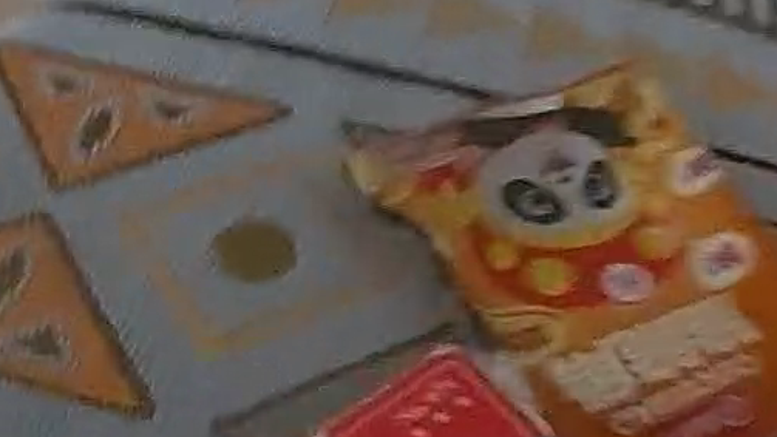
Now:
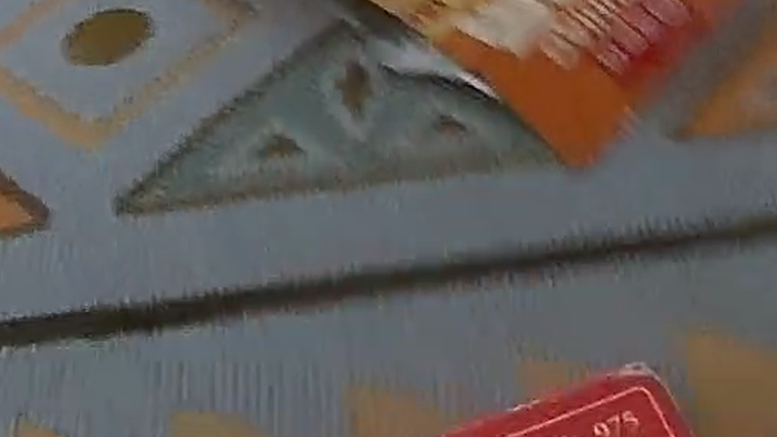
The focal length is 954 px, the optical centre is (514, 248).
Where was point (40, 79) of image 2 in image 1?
[183, 268]
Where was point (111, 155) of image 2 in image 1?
[223, 373]
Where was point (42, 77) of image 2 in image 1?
[185, 267]
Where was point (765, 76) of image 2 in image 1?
out of view
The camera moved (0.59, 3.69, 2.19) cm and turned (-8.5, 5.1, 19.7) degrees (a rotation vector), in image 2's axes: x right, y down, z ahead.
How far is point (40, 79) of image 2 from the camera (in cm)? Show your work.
Match in image 1: (183, 268)
Lens distortion: too large to triangulate
Depth by eye ≈ 17.1 cm
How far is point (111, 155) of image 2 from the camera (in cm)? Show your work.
Match in image 1: (223, 373)
Lens distortion: too large to triangulate
Depth by eye ≈ 16.2 cm
